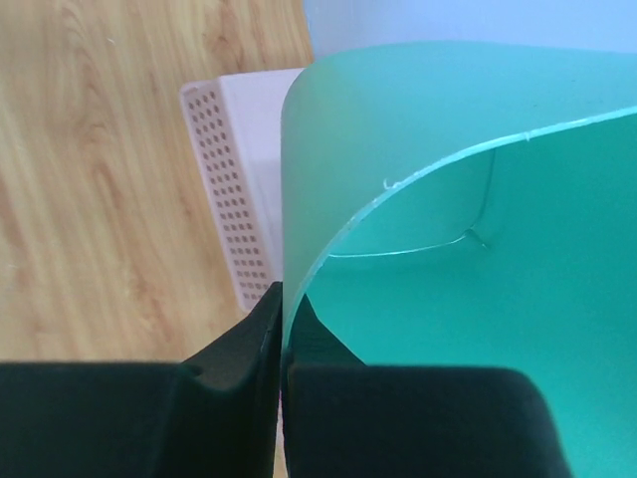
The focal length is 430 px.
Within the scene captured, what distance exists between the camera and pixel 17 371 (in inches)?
1.31

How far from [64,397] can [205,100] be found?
48.5 centimetres

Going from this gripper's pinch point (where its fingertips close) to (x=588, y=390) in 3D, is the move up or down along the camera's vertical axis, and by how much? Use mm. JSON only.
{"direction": "down", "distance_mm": 55}

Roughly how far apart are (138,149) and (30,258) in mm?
155

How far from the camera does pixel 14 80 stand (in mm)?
387

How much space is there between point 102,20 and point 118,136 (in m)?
0.12

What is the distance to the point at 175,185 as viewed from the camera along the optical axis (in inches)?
19.39

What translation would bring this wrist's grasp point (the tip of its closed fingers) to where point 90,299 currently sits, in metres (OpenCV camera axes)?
(-0.224, 0.043, 0.282)

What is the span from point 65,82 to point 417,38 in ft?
1.30

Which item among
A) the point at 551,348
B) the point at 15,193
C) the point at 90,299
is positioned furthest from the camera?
the point at 90,299

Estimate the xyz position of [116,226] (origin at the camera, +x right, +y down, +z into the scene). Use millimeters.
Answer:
(-216, -13, 449)

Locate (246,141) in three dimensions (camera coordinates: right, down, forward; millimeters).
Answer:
(-79, -105, 462)

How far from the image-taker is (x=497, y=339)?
24.0cm

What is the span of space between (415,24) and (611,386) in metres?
0.45

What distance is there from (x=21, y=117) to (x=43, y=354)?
227mm

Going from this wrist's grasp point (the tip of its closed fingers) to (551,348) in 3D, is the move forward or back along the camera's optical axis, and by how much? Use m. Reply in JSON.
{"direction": "forward", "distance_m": 0.081}

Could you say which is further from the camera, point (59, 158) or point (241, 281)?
point (241, 281)

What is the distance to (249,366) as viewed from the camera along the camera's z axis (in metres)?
0.08

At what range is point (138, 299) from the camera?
464 millimetres

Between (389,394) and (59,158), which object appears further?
(59,158)

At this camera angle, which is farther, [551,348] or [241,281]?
[241,281]

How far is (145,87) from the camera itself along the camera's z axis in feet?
1.54

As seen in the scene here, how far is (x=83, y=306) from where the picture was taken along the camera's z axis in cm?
42.6

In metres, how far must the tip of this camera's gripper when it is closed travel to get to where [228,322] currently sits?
0.41

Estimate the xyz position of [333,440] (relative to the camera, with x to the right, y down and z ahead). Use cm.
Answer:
(0.1, 1.4, 3.1)

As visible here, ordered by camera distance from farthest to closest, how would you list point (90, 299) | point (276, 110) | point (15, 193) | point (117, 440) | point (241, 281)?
1. point (241, 281)
2. point (276, 110)
3. point (90, 299)
4. point (15, 193)
5. point (117, 440)

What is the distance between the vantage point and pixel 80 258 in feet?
1.39
